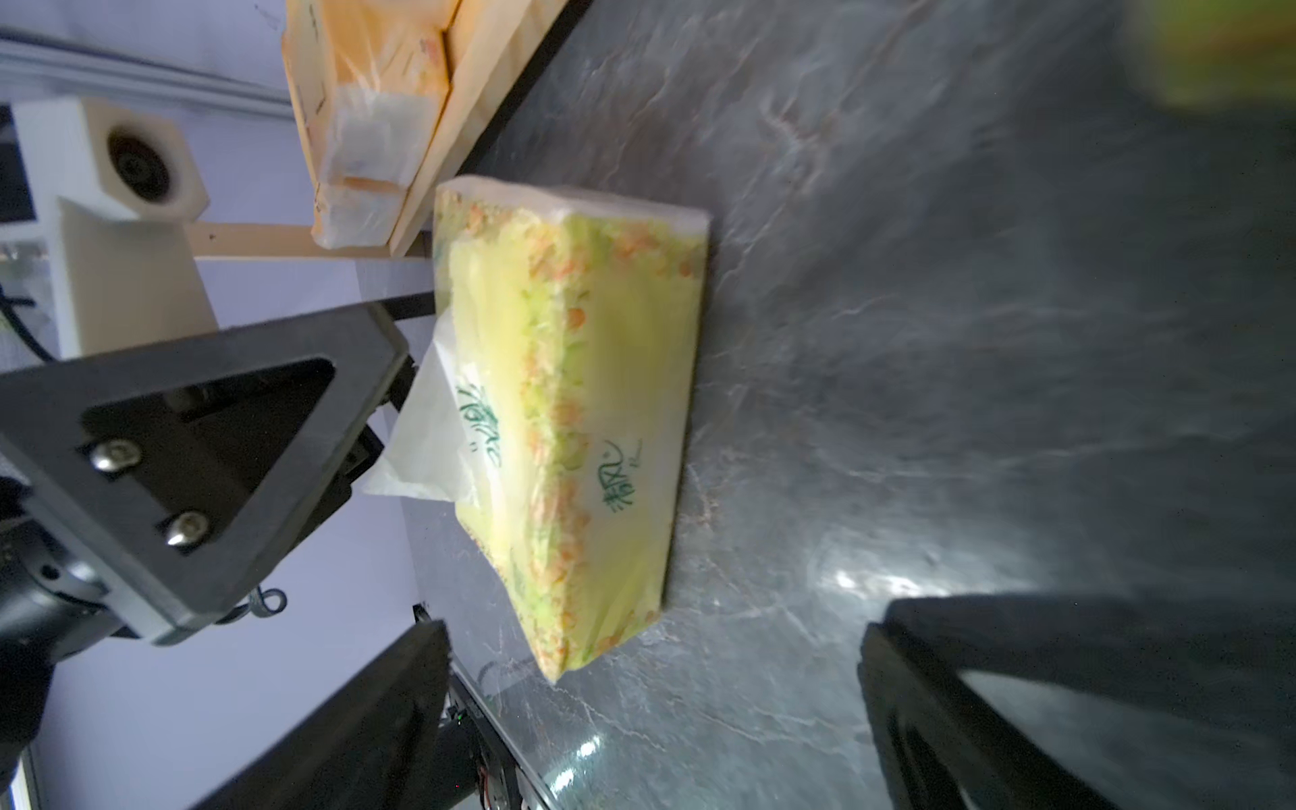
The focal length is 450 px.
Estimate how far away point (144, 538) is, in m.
0.10
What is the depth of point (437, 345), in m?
0.14
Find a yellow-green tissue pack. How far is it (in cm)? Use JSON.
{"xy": [542, 420], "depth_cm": 10.5}
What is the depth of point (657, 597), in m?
0.15
